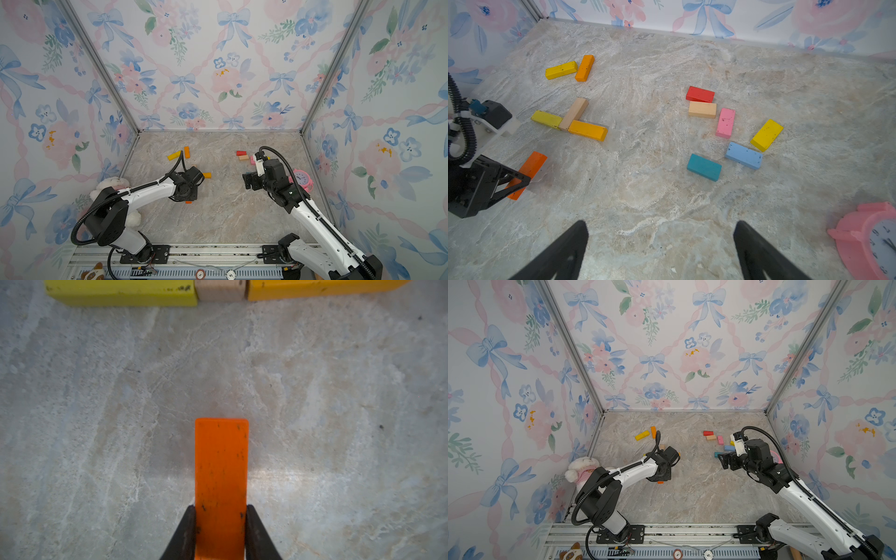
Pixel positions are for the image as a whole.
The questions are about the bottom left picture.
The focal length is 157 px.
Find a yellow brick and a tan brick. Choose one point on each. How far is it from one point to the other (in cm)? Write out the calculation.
Yellow brick: at (121, 291), depth ~ 9.2 cm
Tan brick: at (219, 289), depth ~ 9.0 cm
Difference across the image ~ 5.8 cm
Depth difference = 9.2 - 9.0 = 0.2 cm
Straight-line distance = sqrt(difference across the image**2 + depth difference**2) = sqrt(5.8**2 + 0.2**2) = 5.8 cm
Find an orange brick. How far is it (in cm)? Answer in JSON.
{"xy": [221, 464], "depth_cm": 8.3}
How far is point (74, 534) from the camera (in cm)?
14.4
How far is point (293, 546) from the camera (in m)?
0.137
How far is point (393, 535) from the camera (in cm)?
13.1
